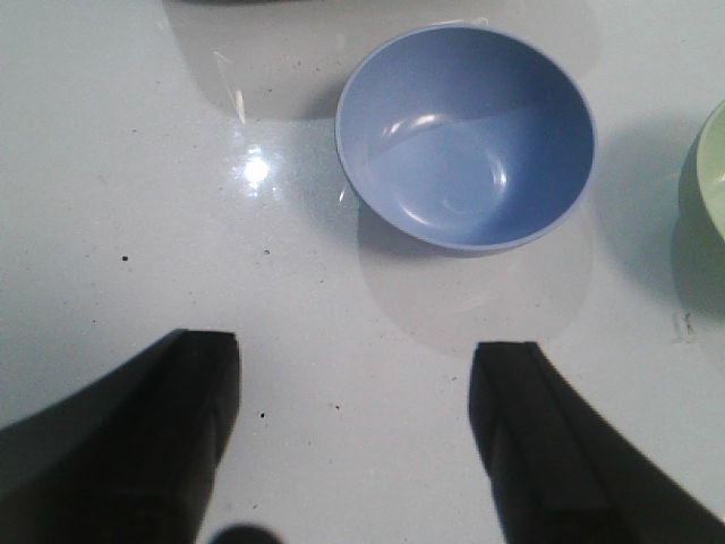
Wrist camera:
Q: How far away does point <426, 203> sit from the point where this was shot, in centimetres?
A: Approximately 32.7 cm
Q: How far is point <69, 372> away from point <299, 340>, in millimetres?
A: Approximately 117 mm
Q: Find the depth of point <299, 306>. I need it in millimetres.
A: Approximately 302 mm
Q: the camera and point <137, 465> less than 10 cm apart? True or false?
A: True
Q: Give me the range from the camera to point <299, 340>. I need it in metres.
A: Approximately 0.295 m
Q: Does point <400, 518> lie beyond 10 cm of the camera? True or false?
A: True
